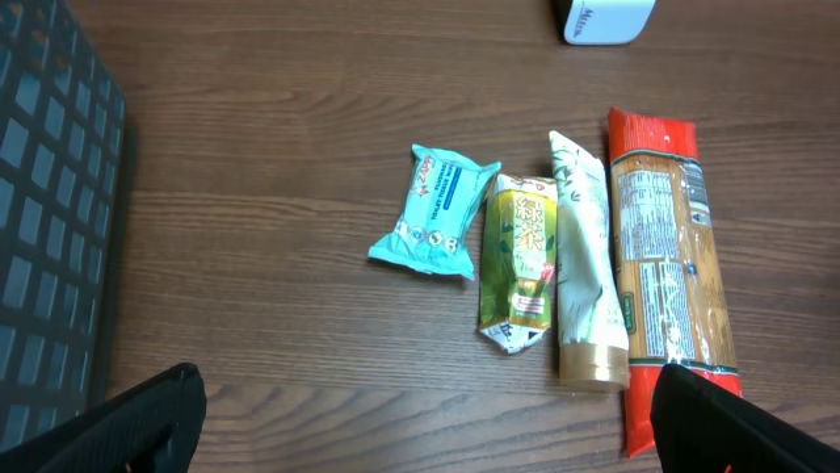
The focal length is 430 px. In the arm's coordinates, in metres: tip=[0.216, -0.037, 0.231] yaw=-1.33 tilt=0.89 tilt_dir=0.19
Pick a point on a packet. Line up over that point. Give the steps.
Packet: at (424, 247)
Where the gripper would land: (397, 419)
Gap right in the picture ≈ 0.017 m
Gap up in the picture ≈ 0.128 m
Picture right, in the arm's axes = (cos(yaw), sin(yaw)) = (cos(-1.33), sin(-1.33)) = (0.238, -0.971)
Picture up, in the arm's axes = (-sin(yaw), cos(yaw)) = (0.971, 0.238)
Move = gap right * picture right + gap up * picture up = 0.017 * (0.238, -0.971) + 0.128 * (0.971, 0.238) = (0.128, 0.014) m
Goal = tip + move = (0.216, -0.037) + (0.128, 0.014) = (0.344, -0.023) m
Length of the move = sqrt(0.128^2 + 0.014^2) = 0.129 m
Lined up before the move (within 0.02 m)? 0.129 >= 0.02, so no
